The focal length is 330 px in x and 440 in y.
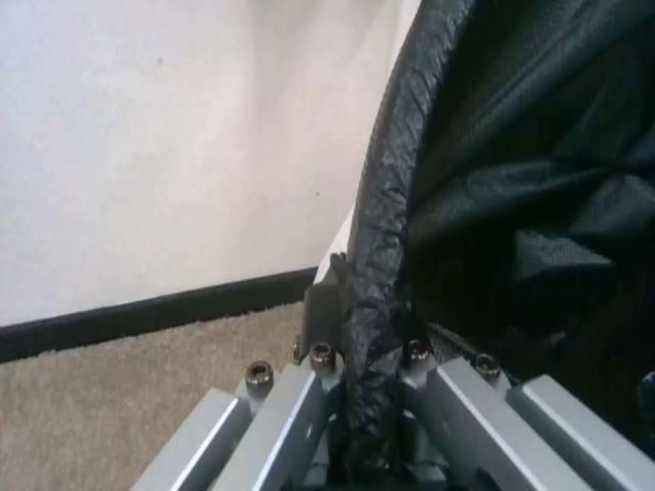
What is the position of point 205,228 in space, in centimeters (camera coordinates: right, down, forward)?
(-18.6, -2.4, 51.0)

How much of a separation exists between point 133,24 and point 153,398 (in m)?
0.376

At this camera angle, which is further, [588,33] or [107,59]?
[107,59]

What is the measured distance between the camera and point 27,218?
42.3cm

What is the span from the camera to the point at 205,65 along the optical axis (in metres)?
0.399

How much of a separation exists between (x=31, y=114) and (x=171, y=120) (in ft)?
0.475

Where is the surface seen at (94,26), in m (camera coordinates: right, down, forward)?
(-0.247, -0.178, 0.349)

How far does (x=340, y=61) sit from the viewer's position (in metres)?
0.442

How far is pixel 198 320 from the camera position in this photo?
57.3 cm

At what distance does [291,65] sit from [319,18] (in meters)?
0.054

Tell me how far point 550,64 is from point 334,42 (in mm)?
339

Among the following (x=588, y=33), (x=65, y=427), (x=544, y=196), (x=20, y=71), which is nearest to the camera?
(x=588, y=33)

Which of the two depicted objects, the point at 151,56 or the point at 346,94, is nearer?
the point at 151,56

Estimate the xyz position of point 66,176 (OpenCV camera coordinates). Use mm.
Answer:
(-329, -68, 416)

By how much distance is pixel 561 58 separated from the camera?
0.131 m

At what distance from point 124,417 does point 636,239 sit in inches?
22.22

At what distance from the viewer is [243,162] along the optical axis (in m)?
0.476

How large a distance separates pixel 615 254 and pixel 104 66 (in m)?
0.473

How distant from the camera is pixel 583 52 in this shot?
0.130 meters

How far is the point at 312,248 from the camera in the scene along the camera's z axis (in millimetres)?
589

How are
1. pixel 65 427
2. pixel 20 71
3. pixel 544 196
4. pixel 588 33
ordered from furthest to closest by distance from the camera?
pixel 65 427 > pixel 20 71 > pixel 544 196 > pixel 588 33

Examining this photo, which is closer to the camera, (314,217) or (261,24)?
(261,24)

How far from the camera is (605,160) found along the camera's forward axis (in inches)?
6.21
